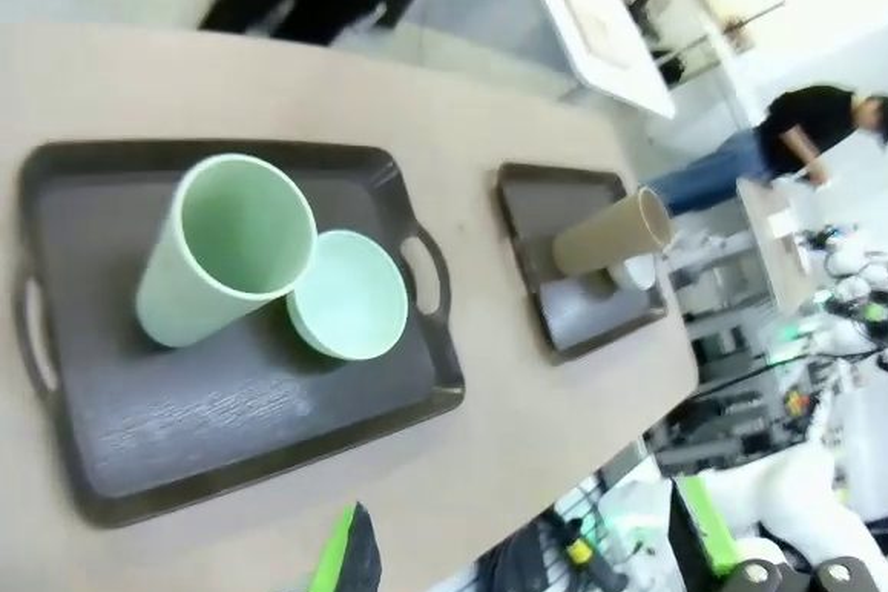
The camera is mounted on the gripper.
The green bowl seen at [348, 295] is where the brown tumbler has to end up. Which way does it move, left or right? Left
Can you confirm whether the brown tumbler is wider than 1 inch? Answer yes or no. Yes
Against the brown tumbler, is the green bowl seen at [348, 295] farther from or nearer to the camera? Reply farther or closer. Closer
